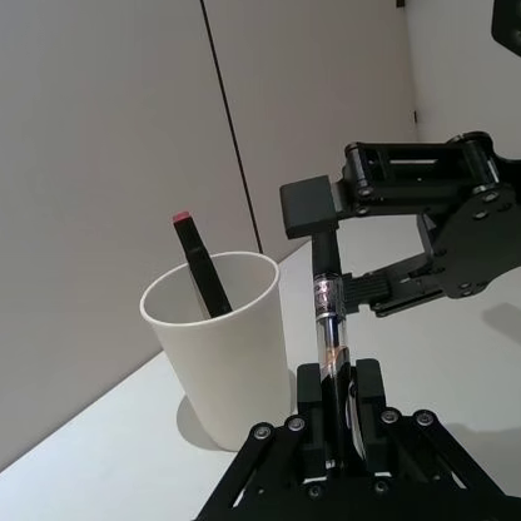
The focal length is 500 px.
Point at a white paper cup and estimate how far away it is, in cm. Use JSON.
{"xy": [227, 358], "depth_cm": 28.8}
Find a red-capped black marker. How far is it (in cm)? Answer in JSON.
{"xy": [197, 254], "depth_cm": 33.2}
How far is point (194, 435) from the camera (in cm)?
35.3
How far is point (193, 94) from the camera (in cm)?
45.2
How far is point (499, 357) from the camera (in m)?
0.379
